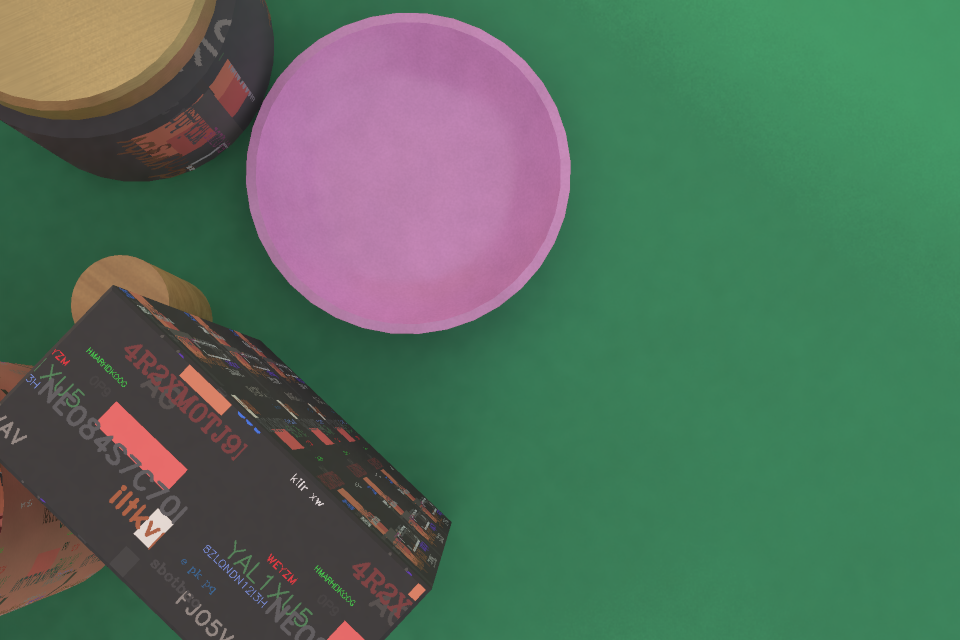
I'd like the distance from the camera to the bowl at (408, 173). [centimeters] 44.7 centimetres
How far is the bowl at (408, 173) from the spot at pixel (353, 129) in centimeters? 2.3 centimetres
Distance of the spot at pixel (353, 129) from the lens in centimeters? 44.8 centimetres
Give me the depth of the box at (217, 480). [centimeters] 26.4 centimetres
